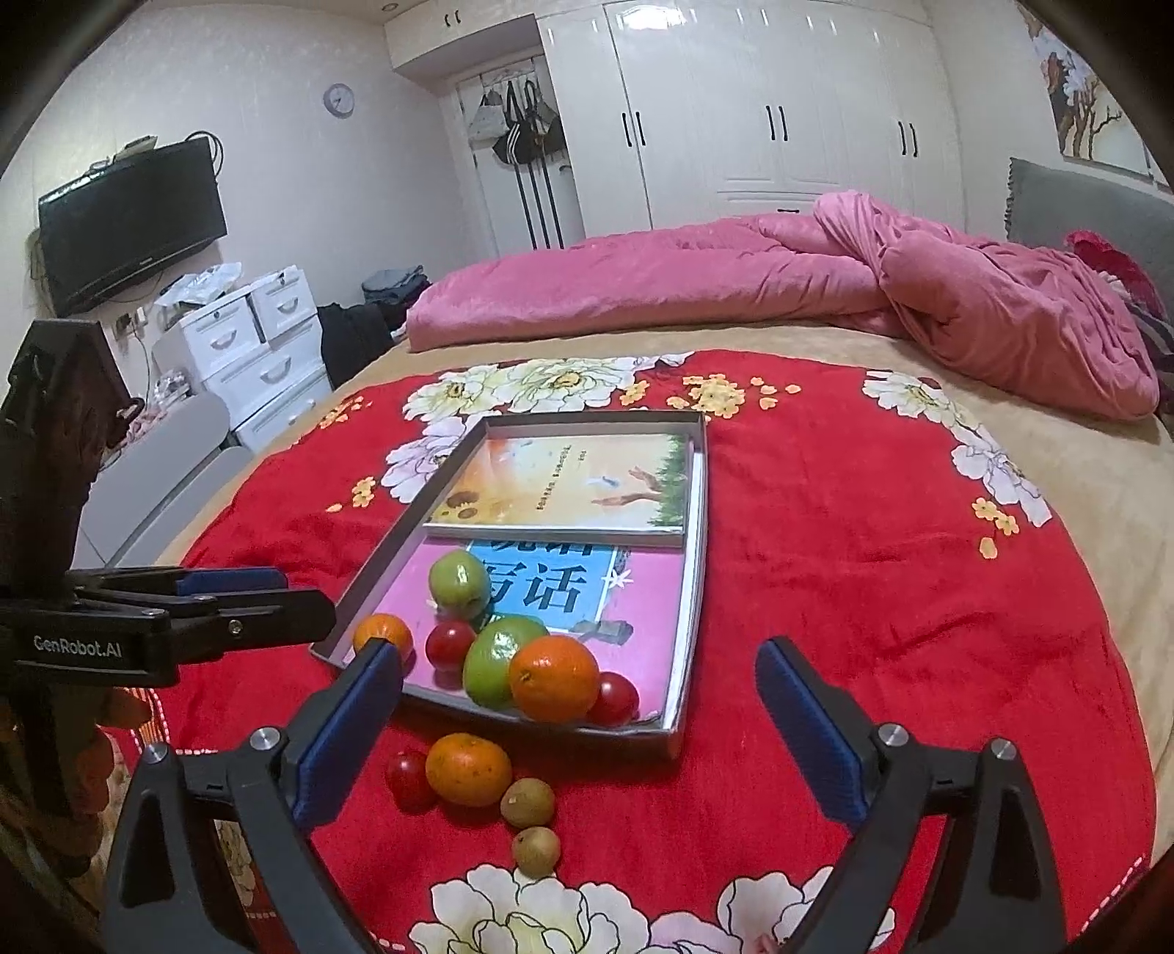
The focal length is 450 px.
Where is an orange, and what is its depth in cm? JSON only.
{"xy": [552, 671], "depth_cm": 17.9}
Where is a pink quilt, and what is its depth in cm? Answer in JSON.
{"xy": [687, 276], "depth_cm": 67.8}
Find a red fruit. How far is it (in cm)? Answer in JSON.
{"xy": [409, 787], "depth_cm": 18.5}
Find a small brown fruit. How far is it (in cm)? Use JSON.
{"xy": [536, 846], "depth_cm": 15.7}
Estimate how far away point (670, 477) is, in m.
0.358
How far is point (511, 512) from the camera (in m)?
0.350
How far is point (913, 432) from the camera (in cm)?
33.2
